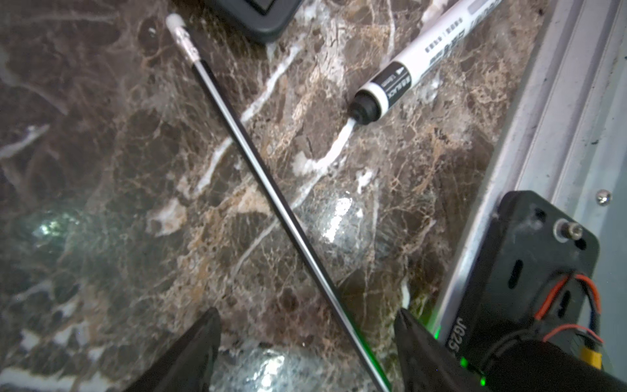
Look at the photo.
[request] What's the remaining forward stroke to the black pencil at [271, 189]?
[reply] Close to 1.1 in.
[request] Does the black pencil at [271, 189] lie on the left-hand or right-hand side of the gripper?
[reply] Should be left.
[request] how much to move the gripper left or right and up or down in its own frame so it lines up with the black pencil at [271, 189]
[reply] You'd move 0.6 in to the left and 1.8 in up.
